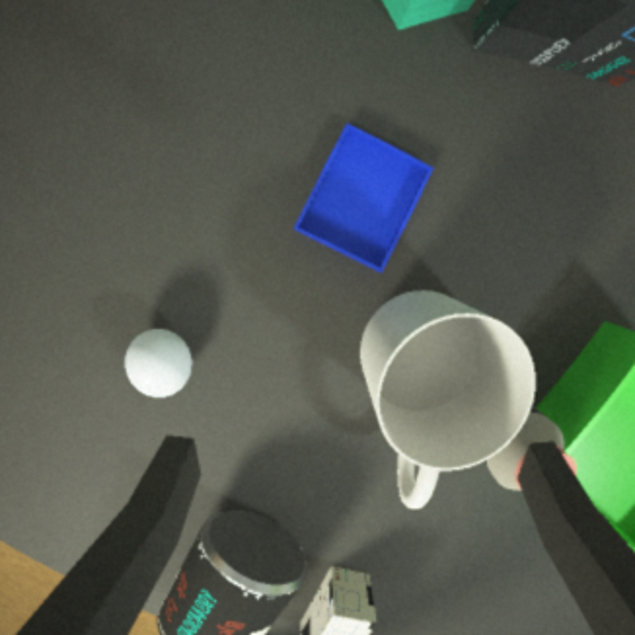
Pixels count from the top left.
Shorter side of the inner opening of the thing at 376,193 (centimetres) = 5.2
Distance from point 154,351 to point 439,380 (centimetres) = 16.8
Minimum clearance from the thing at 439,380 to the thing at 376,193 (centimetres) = 1.8
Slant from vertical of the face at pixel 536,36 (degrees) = 0
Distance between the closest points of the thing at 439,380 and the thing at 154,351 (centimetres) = 10.0
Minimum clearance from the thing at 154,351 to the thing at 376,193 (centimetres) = 9.1
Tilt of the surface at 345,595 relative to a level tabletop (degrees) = 90
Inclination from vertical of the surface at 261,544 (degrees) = 0
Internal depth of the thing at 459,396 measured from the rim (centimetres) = 7.3
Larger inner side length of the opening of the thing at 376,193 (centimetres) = 6.4
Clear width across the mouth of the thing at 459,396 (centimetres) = 7.4
